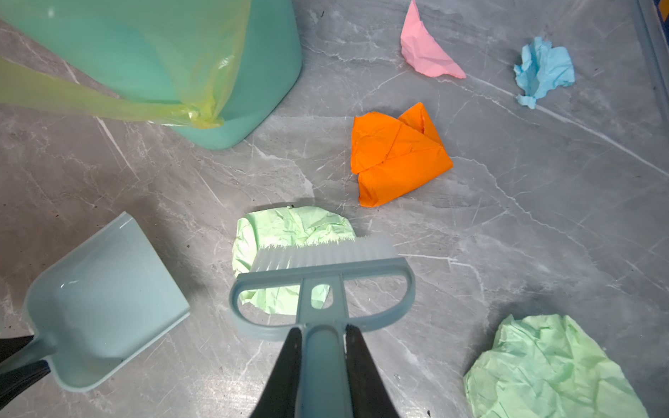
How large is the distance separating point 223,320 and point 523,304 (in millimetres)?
308

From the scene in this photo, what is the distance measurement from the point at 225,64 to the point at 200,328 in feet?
0.830

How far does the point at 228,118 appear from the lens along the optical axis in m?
0.246

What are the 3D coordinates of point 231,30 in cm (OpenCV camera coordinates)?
(-7.3, -11.7, 16.2)

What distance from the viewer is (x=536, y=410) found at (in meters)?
0.192

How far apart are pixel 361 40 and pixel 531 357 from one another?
1.196 feet

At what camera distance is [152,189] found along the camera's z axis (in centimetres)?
30.2

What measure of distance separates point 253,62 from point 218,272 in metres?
0.214

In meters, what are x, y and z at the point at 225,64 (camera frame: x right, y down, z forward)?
(-0.082, -0.102, 0.174)

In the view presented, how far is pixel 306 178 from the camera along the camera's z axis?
11.27 inches

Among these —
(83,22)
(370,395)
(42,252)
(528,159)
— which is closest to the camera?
(370,395)

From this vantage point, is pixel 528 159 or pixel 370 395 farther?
pixel 528 159

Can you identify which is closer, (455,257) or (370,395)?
(370,395)

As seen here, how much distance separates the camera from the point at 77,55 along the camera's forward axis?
14.0 centimetres

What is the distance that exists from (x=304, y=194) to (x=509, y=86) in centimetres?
26.7

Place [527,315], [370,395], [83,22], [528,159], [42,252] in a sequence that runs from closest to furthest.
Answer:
1. [370,395]
2. [83,22]
3. [527,315]
4. [528,159]
5. [42,252]

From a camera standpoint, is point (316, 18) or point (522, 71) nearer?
point (522, 71)

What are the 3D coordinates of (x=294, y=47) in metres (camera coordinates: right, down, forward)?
(-0.046, -0.173, 0.268)

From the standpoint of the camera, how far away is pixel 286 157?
293 millimetres

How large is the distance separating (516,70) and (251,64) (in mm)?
289

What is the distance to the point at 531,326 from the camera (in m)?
0.221

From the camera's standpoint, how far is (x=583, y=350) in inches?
7.77

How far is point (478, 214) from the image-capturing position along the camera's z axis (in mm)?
262
